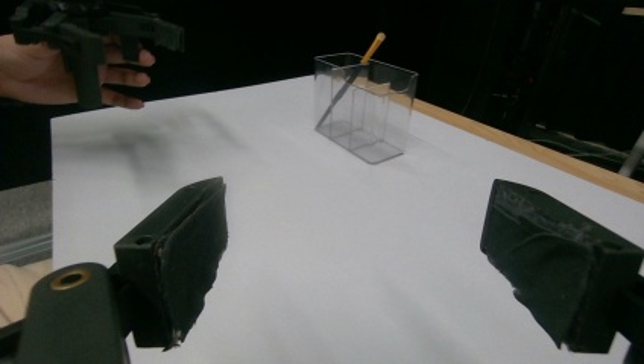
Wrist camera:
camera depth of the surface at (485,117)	163 cm.
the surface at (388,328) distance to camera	21 cm.
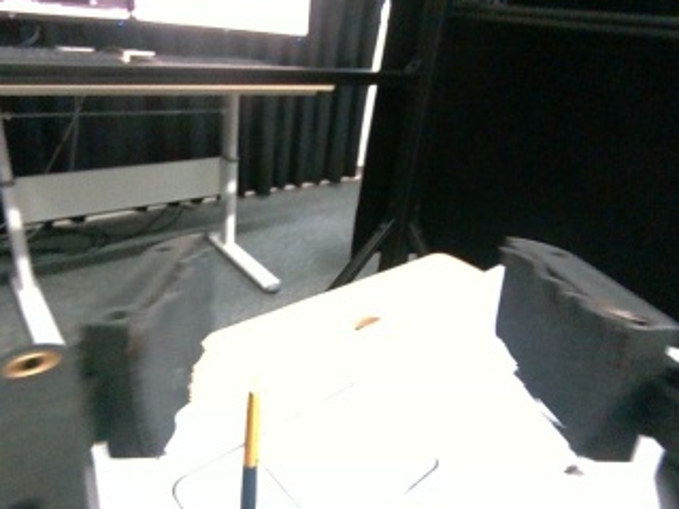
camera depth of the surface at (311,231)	211 cm.
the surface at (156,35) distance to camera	158 cm.
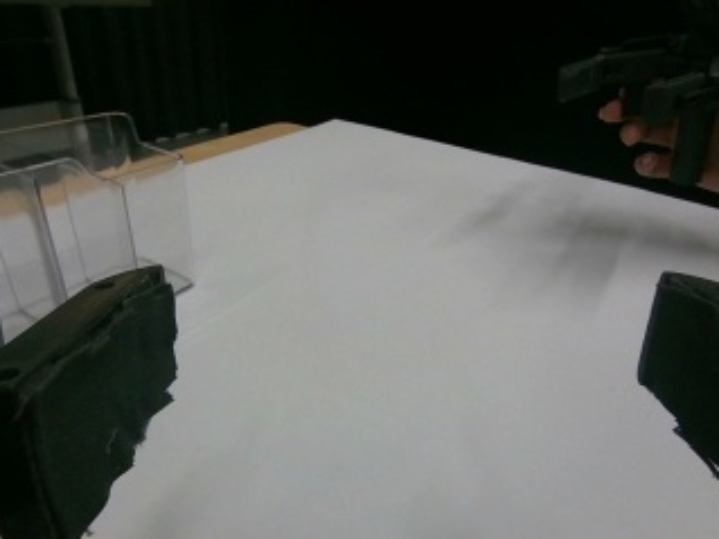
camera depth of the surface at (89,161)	28 cm.
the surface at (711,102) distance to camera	30 cm.
